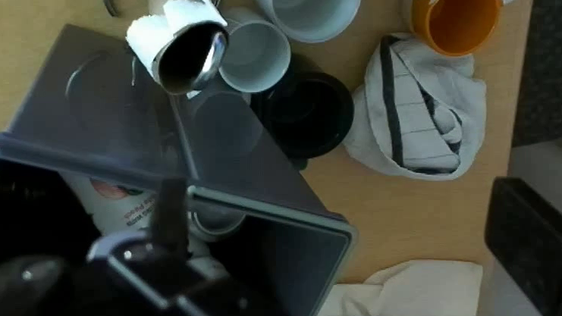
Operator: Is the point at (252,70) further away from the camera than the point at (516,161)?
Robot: no
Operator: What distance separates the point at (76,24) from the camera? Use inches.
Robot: 23.2 inches
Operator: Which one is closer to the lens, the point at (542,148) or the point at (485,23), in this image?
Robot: the point at (485,23)
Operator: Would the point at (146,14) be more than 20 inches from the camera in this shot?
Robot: yes
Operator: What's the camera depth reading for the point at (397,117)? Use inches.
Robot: 27.0 inches
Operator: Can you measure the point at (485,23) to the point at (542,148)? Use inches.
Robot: 45.7 inches
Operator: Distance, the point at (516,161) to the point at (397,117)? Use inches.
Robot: 41.6 inches
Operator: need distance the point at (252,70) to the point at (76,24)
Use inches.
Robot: 7.9 inches
